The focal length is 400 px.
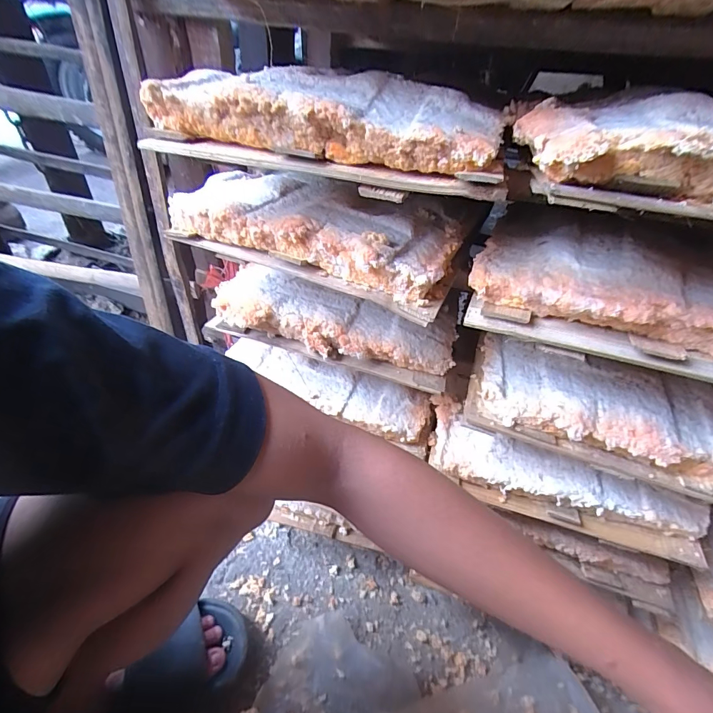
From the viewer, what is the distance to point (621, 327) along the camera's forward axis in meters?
0.249

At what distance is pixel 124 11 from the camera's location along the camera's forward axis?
0.934 feet

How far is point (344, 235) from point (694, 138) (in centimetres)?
18.1

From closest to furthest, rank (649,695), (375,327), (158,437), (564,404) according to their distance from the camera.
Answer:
1. (158,437)
2. (649,695)
3. (564,404)
4. (375,327)

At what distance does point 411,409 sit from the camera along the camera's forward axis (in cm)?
39.1

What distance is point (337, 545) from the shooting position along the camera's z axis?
2.009 ft

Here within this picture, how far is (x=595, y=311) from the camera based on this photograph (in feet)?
0.772

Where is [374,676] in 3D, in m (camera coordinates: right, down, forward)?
(0.022, 0.385, 0.480)

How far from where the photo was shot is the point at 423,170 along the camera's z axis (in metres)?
0.223

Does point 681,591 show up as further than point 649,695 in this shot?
Yes

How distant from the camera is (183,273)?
42.1 cm

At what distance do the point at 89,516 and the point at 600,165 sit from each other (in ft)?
1.073

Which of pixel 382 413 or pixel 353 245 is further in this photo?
pixel 382 413

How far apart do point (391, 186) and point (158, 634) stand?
1.120ft

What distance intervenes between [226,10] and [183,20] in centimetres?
4.8

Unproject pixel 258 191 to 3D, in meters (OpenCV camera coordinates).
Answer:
(-0.082, -0.138, 0.333)

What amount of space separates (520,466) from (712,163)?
0.817 ft

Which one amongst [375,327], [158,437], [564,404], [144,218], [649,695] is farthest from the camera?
[144,218]

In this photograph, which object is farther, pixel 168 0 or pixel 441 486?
pixel 168 0

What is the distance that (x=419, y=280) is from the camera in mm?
261

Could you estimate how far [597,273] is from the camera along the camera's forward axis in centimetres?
25.4

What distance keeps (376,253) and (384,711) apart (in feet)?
1.671

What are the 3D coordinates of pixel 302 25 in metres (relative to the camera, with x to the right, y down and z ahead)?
(-0.039, -0.239, 0.287)
